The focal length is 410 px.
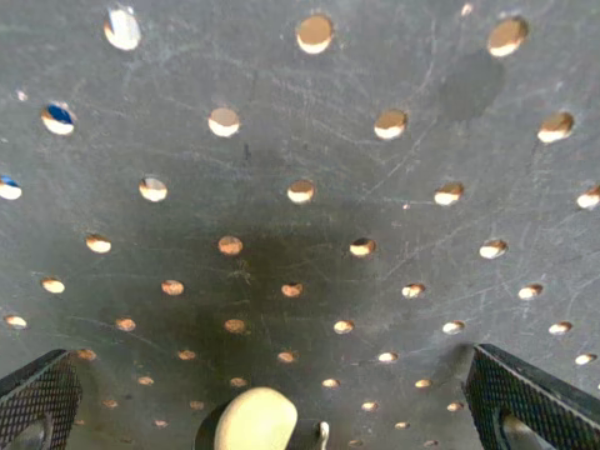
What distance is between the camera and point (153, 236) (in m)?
0.076

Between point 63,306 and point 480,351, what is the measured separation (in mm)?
96

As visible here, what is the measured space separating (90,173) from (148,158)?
0.036 feet

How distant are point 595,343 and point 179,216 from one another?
0.108m

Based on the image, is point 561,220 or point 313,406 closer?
point 561,220

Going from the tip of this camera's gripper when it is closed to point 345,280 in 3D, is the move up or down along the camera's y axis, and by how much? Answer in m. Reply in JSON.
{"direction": "up", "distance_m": 0.024}

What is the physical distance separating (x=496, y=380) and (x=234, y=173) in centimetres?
6.8

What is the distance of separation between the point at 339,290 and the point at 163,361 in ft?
0.169

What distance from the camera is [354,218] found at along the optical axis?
77 millimetres

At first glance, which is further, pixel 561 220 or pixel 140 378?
pixel 140 378

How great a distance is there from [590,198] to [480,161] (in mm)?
24

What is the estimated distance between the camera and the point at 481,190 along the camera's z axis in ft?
0.246

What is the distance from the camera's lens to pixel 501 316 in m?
0.100

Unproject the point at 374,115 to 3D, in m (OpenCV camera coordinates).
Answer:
(0.011, -0.017, 0.064)

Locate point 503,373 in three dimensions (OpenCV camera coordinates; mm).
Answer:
(41, 30, 85)

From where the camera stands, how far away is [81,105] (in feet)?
0.192

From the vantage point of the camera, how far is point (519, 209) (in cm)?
7.9

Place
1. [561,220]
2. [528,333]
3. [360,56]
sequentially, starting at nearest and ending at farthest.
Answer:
[360,56], [561,220], [528,333]

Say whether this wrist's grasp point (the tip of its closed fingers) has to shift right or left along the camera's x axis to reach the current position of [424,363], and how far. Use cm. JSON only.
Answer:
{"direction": "right", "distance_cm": 4.2}

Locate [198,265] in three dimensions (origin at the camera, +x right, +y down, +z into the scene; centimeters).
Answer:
(-2.1, 0.8, 8.2)

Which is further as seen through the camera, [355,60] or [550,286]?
[550,286]

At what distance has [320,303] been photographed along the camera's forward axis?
0.092 m

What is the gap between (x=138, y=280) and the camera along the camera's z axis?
84 millimetres

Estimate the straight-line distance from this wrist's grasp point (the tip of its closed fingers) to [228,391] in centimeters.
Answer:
2.6

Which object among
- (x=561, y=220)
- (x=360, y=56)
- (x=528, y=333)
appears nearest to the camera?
(x=360, y=56)

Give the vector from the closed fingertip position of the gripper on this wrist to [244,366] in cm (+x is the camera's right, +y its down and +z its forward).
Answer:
(-0.6, 0.2, 1.1)

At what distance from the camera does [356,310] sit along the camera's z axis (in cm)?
9.5
